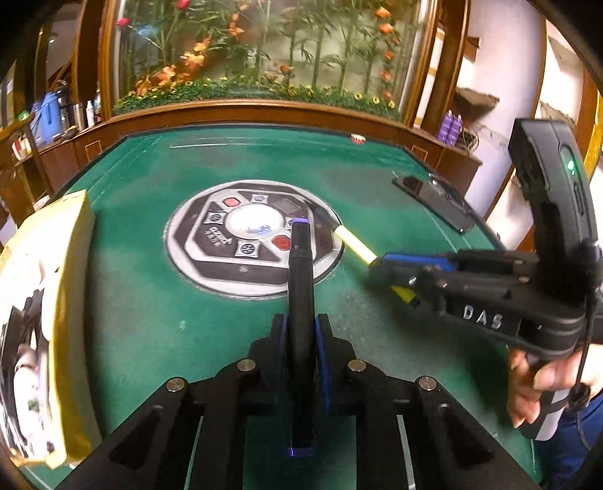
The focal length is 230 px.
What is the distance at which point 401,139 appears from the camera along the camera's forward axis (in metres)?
1.153

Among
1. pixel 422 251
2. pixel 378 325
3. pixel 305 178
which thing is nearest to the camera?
pixel 378 325

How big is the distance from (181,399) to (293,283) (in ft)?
0.283

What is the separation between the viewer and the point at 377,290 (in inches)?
7.96

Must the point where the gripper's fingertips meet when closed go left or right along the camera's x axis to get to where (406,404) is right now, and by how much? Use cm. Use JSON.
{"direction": "right", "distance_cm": 3.8}

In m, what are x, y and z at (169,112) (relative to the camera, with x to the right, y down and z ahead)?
(-0.675, -0.775, 0.897)

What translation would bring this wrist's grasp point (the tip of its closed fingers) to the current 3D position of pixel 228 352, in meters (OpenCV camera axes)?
(-0.047, 0.029, 0.014)

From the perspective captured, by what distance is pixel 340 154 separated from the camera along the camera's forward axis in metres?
0.436

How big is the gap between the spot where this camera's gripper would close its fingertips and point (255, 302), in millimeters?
57

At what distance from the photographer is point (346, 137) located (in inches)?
21.55

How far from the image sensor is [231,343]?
5.92 inches

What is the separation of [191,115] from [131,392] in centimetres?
126.4

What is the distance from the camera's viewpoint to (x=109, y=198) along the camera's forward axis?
0.253 m

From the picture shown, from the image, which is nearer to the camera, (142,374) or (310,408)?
(310,408)

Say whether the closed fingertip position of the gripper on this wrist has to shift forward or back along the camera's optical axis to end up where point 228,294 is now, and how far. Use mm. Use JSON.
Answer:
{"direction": "forward", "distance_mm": 48}

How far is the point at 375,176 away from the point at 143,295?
39.6cm

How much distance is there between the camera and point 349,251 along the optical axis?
0.766 ft

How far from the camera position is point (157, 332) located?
144 millimetres

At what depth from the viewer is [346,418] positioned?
0.401 ft

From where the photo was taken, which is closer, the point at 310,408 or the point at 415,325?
the point at 310,408

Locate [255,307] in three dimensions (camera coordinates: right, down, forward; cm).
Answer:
(-3.3, 3.6, 17.4)

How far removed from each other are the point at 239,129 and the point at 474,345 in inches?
24.06

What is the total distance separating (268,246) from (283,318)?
114 mm

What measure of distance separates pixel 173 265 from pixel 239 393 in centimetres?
16.0

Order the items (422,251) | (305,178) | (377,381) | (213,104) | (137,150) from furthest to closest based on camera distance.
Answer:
(213,104) → (137,150) → (305,178) → (422,251) → (377,381)

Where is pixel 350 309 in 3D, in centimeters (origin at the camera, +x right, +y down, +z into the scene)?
(4.3, 4.1, 18.4)
